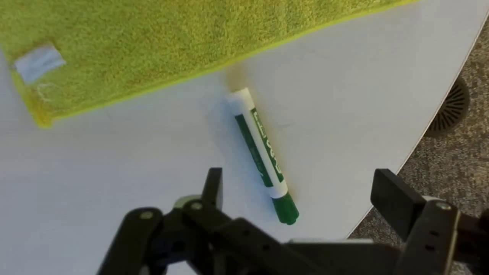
- Would the marker make it through a 0.04 meters-wide passage? Answer yes or no.
- yes
- What depth would a depth sensor at the camera report for the yellow-green cloth? A rough figure will do.
- I'd estimate 0.21 meters.
- I want to know how far the marker is from the camera. A rough figure will do.
- The camera is 0.22 meters from the marker.
